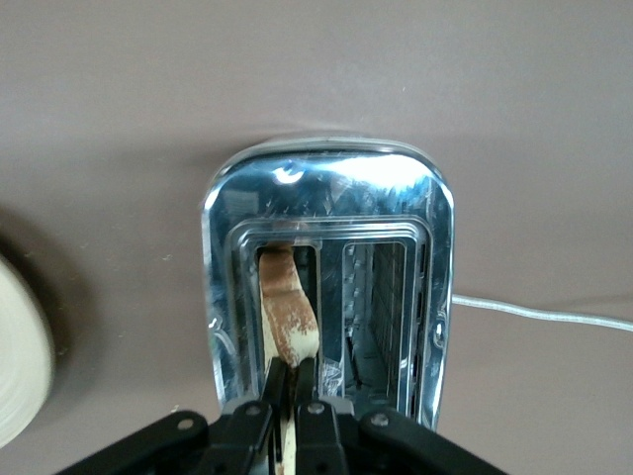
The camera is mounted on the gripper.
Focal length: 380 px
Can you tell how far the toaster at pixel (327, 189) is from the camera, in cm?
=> About 21.1 cm.
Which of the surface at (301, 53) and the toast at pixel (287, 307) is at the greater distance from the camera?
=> The surface at (301, 53) is the more distant one.
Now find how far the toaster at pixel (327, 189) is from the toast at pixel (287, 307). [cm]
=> About 7.1 cm, straight-line.
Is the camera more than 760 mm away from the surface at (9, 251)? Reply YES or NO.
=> NO
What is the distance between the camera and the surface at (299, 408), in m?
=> Around 0.119 m.
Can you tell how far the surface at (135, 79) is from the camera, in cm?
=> Looks like 35.5 cm.
